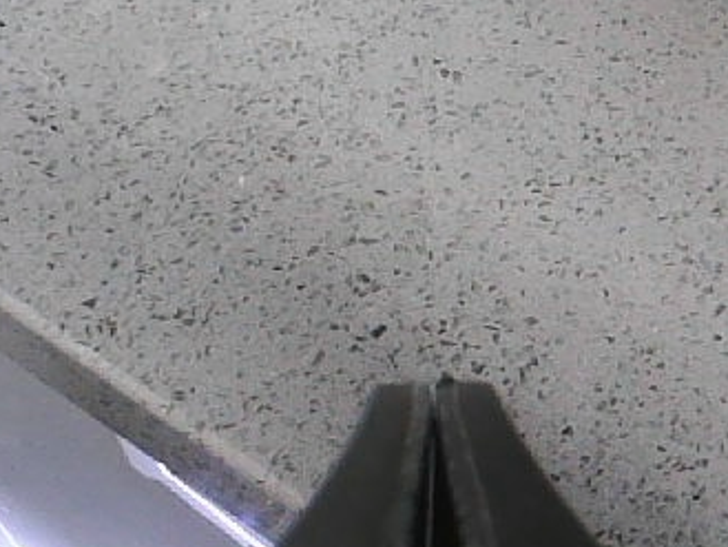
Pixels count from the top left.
Input: Depth estimate for the point at (x=439, y=187), please. Report lengths in mm.
Output: 271 millimetres.
Input: Are the camera and the point at (x=684, y=224) separated by more than 100 millimetres?
Output: Yes.
Input: depth from camera for the point at (x=140, y=297)
Report lengths in mm.
Output: 254 millimetres.
Input: Work out how far the point at (x=38, y=220) is from the camera's viewpoint. Report lengths in mm.
Output: 263 millimetres.
Input: What distance is the point at (x=127, y=386) from the camera at (mm)?
Output: 243 millimetres.
Input: Would you say the point at (x=224, y=346) lies more than 390 millimetres from where the camera is?
Output: No.
Input: Quick one: depth of the point at (x=439, y=211) (mm)?
Output: 267 millimetres.
